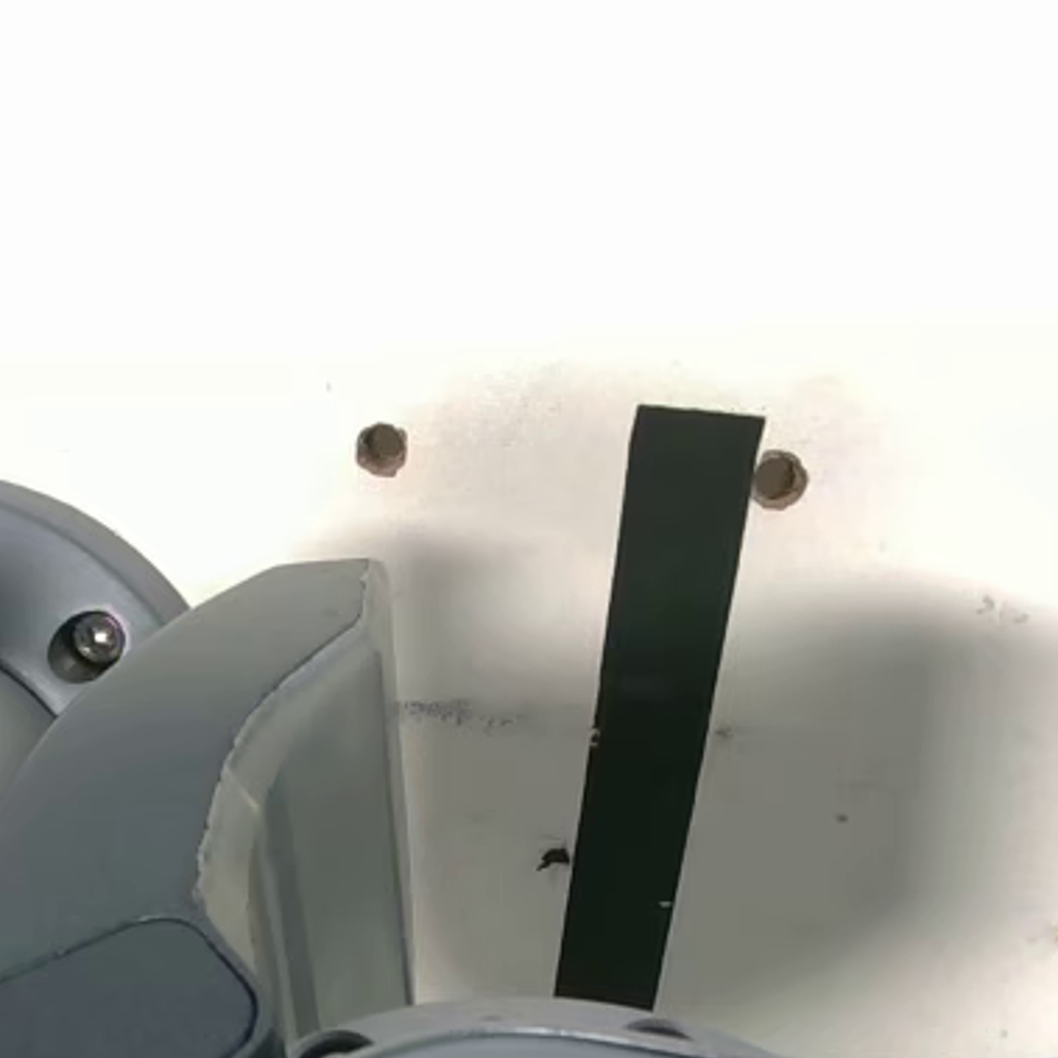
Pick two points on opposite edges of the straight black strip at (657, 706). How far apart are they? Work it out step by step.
Real size ≈ 2.0 cm
Endpoints: (598, 696), (711, 716)
Apparent size = √((711 − 598)² + (716 − 696)²) = 115 px
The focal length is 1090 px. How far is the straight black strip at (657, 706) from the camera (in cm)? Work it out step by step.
Distance = focal length × real size ÷ apparent size = 1090 × 2.0 ÷ 115 = 19.0 cm
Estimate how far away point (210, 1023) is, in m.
0.07
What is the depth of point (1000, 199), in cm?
15.4
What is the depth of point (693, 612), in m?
0.18
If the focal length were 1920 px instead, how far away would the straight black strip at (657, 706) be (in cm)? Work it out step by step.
Distance = focal length × real size ÷ apparent size = 1920 × 2.0 ÷ 115 = 33.4 cm
